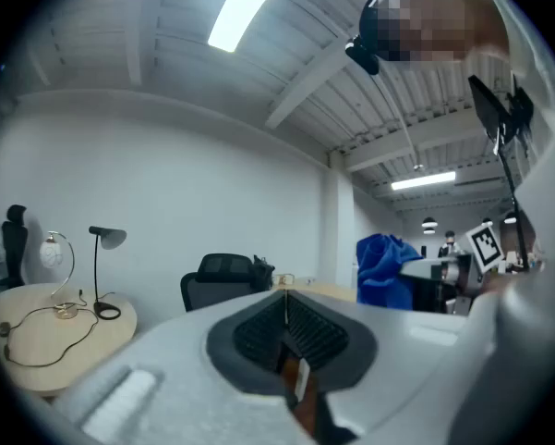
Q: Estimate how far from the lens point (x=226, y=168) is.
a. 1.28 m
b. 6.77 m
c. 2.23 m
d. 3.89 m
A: a.
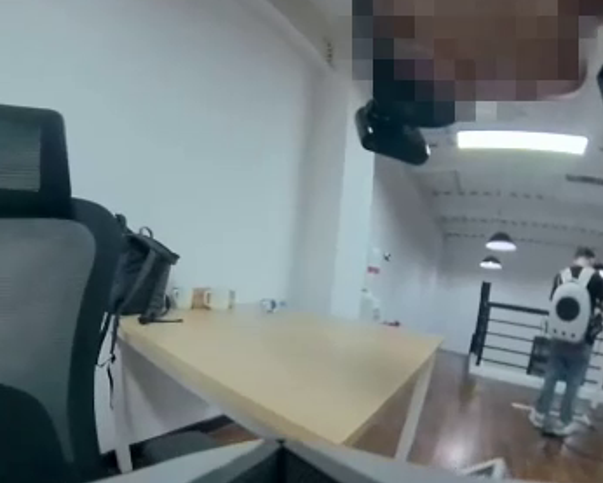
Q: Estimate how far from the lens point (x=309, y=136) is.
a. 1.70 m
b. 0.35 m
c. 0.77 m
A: a.
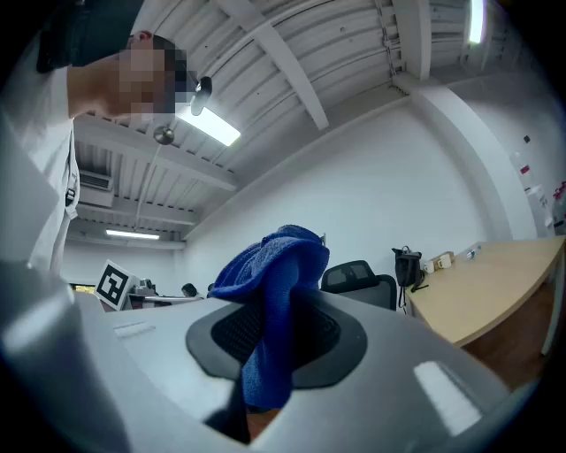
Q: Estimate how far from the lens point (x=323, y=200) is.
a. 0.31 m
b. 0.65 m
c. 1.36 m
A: c.
